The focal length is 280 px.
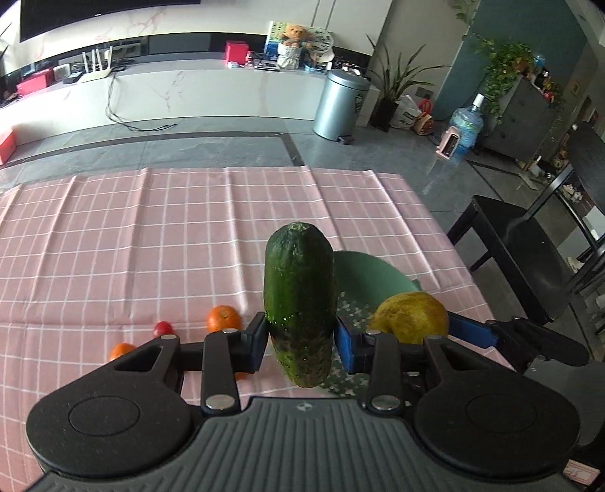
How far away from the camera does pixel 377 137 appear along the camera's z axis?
1.769 metres

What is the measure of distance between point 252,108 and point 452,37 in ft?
5.595

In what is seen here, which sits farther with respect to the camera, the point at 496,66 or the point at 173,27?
the point at 496,66

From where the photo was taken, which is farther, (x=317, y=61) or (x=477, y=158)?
(x=477, y=158)

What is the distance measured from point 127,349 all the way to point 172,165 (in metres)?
1.075

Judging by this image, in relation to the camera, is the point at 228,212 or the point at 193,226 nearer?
the point at 193,226

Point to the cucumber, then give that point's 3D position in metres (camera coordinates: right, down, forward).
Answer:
(298, 294), at (-0.002, 0.016, 0.111)

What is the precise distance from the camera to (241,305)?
365 mm

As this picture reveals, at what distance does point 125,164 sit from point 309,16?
1367 millimetres

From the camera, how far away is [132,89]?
1137 millimetres

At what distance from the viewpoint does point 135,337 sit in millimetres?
300

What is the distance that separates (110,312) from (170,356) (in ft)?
1.028

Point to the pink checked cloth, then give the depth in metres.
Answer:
[152, 234], 0.400 metres

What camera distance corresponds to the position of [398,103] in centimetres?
179.1

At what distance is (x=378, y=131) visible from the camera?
1835 mm

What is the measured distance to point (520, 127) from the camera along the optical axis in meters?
2.009

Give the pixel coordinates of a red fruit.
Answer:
(163, 328)

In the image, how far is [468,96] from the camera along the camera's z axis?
200.3 cm

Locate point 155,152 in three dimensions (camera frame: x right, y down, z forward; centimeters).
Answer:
(-71.1, -48.1, 116.1)

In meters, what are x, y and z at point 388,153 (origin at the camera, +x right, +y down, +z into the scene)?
(0.543, -0.636, 1.663)
